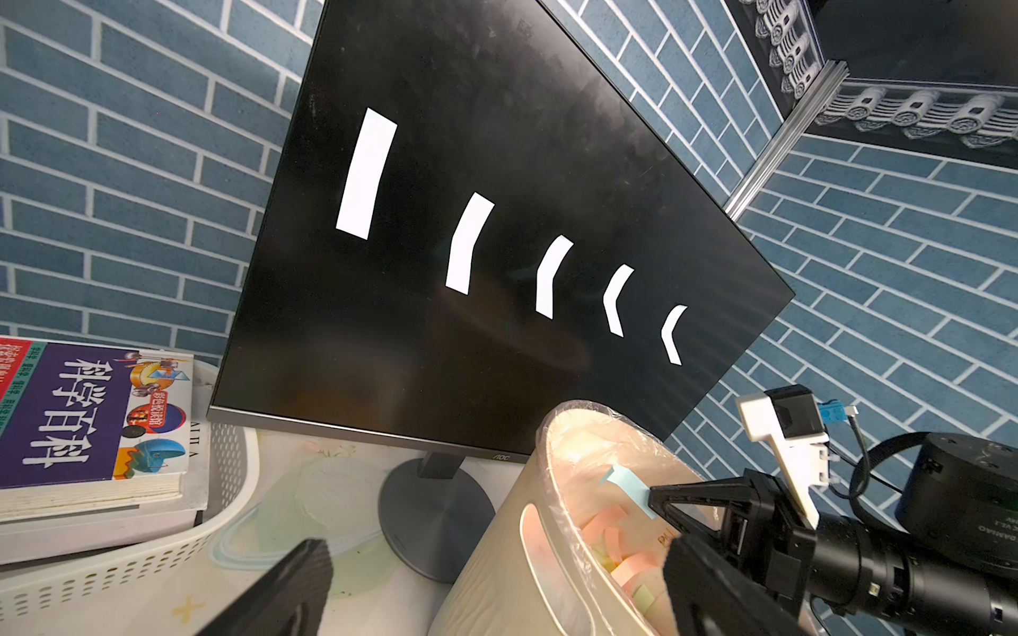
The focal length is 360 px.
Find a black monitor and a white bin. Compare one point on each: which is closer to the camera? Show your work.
Black monitor: at (500, 261), depth ≈ 31.4 cm
White bin: at (535, 586), depth ≈ 26.0 cm
Depths: 26.0 < 31.4
Answer: white bin
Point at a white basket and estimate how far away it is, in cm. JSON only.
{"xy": [93, 571], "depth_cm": 28.7}
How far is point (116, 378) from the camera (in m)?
0.357
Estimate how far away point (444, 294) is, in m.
0.312
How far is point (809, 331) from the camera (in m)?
0.688
